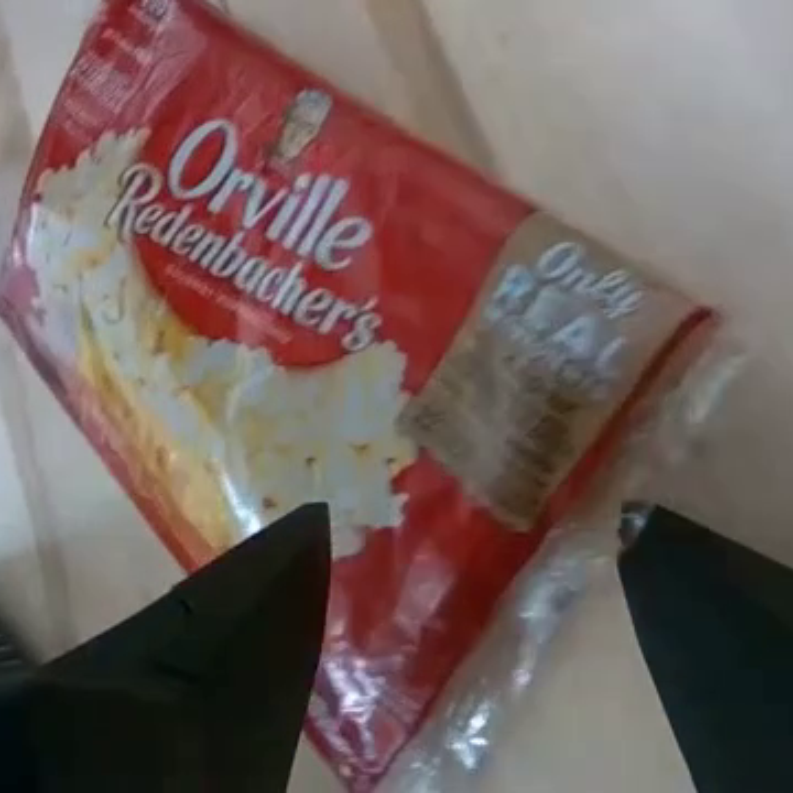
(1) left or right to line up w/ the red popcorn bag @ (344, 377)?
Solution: left
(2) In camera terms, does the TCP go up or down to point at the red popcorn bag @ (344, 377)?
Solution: up
